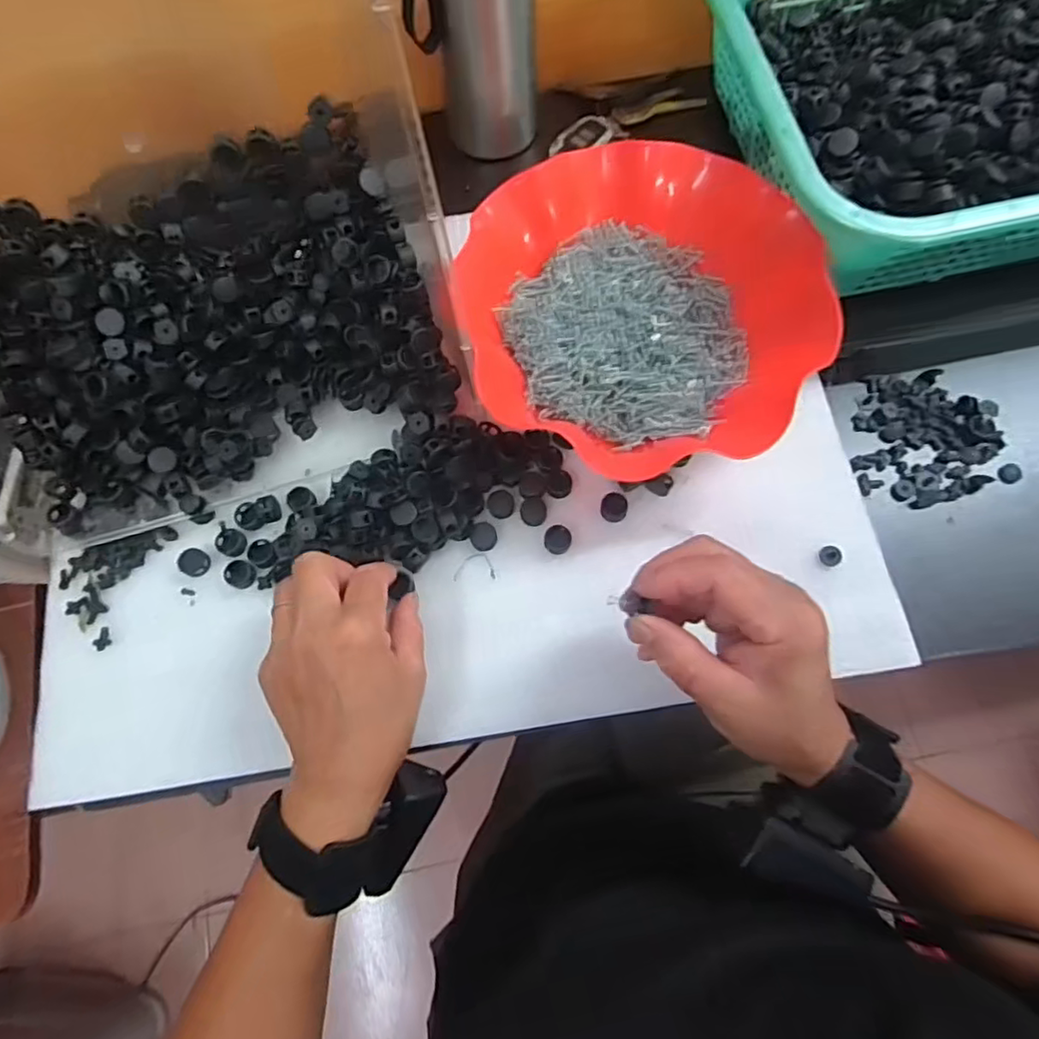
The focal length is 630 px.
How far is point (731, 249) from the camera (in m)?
0.366
